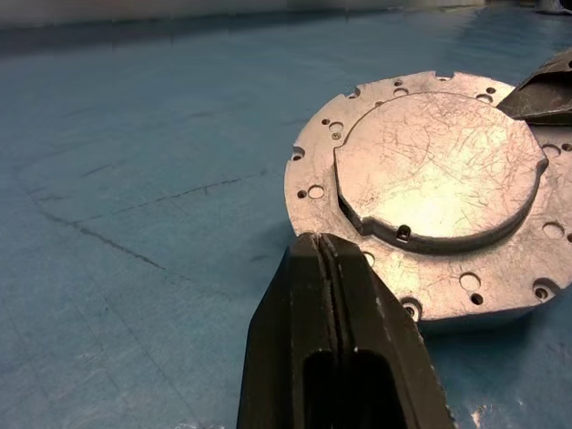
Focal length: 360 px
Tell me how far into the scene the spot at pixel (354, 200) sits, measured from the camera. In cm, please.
10.7 cm
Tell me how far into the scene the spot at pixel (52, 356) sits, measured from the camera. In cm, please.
10.3 cm
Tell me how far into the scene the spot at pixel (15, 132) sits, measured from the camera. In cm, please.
22.0 cm
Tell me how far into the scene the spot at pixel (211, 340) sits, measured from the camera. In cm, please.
10.9 cm
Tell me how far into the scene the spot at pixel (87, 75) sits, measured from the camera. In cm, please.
31.9 cm
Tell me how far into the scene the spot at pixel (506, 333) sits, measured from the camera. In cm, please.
11.4 cm
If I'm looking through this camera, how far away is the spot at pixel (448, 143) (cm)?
11.3 cm
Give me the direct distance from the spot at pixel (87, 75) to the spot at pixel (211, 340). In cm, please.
30.7 cm
